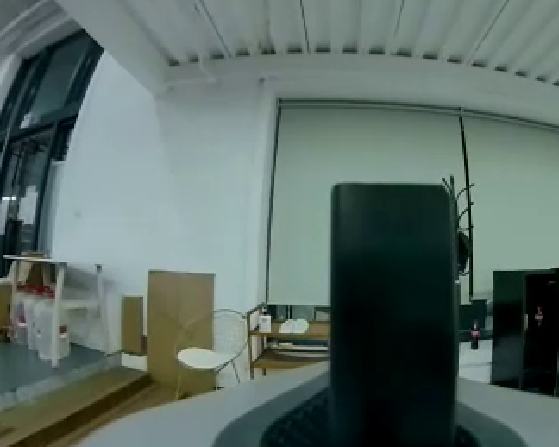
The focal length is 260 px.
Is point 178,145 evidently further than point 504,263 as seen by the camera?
Yes

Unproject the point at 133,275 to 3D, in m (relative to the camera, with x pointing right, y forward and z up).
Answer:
(-1.337, 2.358, -0.446)

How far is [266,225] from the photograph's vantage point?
228.7cm

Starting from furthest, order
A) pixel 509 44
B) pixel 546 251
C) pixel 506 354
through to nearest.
1. pixel 546 251
2. pixel 509 44
3. pixel 506 354

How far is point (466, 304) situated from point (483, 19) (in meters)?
2.456

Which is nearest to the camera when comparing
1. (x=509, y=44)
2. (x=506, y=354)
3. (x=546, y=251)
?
(x=506, y=354)

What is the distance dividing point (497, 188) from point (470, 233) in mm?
567

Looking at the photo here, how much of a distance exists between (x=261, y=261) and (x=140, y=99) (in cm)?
220.9

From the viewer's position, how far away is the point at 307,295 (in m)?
2.153

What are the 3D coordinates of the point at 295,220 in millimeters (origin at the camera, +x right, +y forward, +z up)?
(137, 2279, 30)

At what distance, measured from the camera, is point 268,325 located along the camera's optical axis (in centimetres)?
169.1

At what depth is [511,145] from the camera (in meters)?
1.909

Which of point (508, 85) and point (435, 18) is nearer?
point (435, 18)

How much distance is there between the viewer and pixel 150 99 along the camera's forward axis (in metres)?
2.681

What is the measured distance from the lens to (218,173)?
233.0 centimetres

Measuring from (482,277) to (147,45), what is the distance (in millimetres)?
3719

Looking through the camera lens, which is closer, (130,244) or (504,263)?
(504,263)

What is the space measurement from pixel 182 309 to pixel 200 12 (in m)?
2.388

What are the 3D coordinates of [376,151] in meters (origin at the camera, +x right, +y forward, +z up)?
(0.858, 2.225, 0.678)

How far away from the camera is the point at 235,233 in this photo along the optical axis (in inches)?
86.48

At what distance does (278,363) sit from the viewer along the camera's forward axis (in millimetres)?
1687

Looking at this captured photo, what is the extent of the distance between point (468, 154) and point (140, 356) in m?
3.532

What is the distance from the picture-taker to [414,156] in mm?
2134
